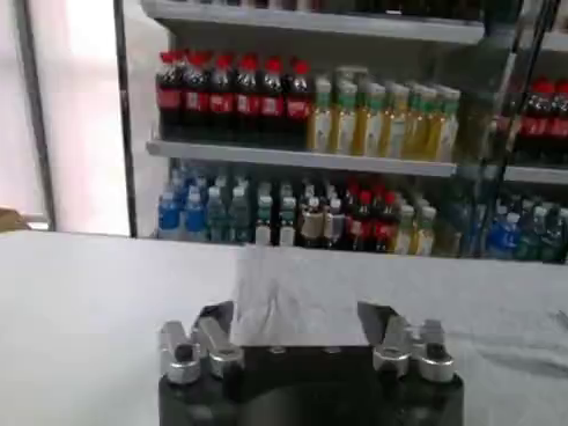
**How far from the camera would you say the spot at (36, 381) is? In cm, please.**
~20.5 centimeters

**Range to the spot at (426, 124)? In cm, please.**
~109.1 centimeters

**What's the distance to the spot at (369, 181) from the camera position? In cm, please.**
~129.0 centimeters

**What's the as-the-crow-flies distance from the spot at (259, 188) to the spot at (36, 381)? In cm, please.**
~103.6 centimeters

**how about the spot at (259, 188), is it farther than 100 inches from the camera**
nope

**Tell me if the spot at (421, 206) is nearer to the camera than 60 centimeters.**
nope

